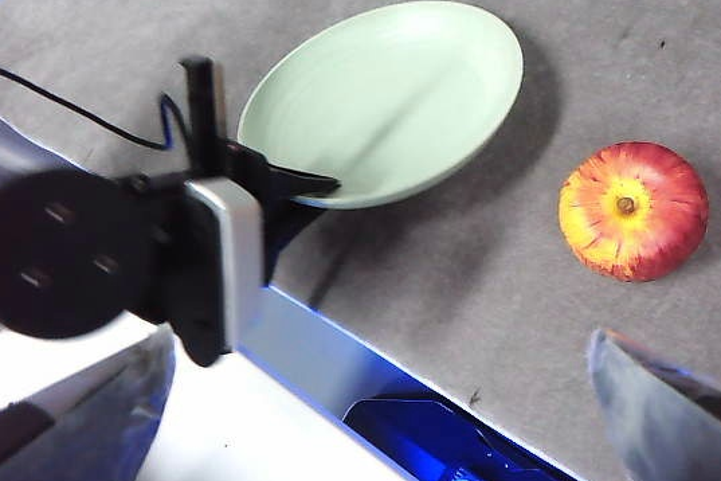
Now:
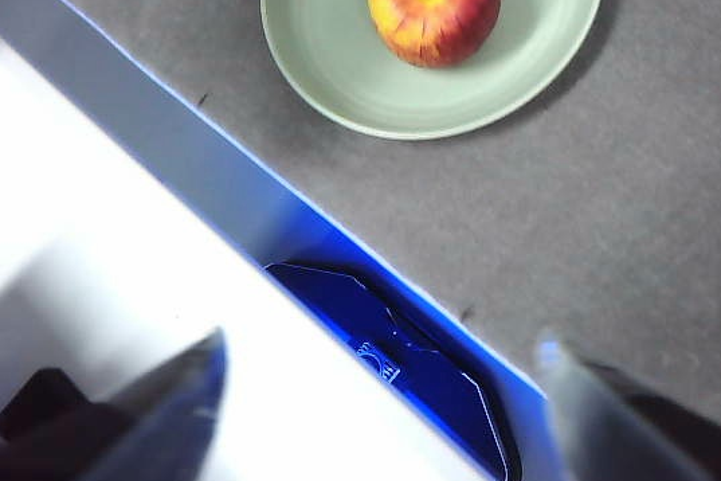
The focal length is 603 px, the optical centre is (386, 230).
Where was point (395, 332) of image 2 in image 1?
[490, 454]
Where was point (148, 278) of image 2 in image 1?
[201, 414]
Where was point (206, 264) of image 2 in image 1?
[246, 392]
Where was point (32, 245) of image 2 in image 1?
hidden
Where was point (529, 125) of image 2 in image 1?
[501, 217]
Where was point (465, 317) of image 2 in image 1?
[473, 402]
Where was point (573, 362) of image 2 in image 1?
on the gripper
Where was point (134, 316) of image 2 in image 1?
[193, 450]
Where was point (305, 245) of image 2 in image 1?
[389, 378]
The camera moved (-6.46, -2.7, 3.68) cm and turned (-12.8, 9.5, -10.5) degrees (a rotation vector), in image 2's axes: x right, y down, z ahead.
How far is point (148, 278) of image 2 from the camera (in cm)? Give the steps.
In image 1: (201, 414)
Lens distortion: small
With the camera's turn undone = (201, 414) rotated by (12.8, -9.5, 10.5) degrees = (74, 235)
Shift in x = 74 - 148 = -74 px
Pixels from centre = 74 - 386 = -312 px
Depth = (focal length · move right - pixels from centre · move ahead) / shift = (603 · (-6.46) - (-312) · 3.68) / (-74) = (-3895.38 - (-1148.16)) / (-74) = -2747.22 / (-74) = 37.1 cm
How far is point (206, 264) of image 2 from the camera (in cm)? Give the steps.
In image 1: (246, 392)
Lens distortion: small
With the camera's turn undone = (246, 392) rotated by (12.8, -9.5, 10.5) degrees = (125, 221)
Shift in x = 125 - 206 = -81 px
Pixels from centre = 125 - 386 = -261 px
Depth = (focal length · move right - pixels from centre · move ahead) / shift = (603 · (-6.46) - (-261) · 3.68) / (-81) = (-3895.38 - (-960.48)) / (-81) = -2934.9 / (-81) = 36.2 cm
